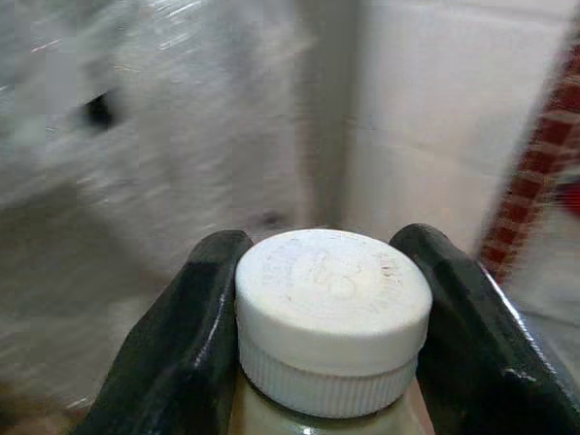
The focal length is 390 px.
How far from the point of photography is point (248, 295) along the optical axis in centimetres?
6.6

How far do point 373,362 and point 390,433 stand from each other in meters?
0.017

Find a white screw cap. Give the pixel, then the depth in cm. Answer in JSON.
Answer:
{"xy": [331, 315], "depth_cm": 6.2}

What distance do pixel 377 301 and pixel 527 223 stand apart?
656 mm

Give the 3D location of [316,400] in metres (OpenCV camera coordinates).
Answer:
(0.004, 0.029, 0.063)

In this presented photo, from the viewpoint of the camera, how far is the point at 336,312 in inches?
2.48

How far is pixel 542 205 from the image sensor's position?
587mm

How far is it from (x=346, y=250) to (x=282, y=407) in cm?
3.1

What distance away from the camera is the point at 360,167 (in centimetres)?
81.4

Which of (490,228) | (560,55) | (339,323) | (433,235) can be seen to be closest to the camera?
(339,323)

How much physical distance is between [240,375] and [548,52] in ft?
1.946

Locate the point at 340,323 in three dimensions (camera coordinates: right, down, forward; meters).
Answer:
(0.008, 0.016, 0.060)

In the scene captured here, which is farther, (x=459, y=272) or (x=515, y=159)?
(x=515, y=159)

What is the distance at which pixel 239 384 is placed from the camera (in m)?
0.072

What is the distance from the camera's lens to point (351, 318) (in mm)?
61

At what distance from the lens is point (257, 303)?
6.4 centimetres

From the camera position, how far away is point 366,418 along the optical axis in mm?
66

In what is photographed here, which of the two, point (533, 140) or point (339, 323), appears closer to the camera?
point (339, 323)
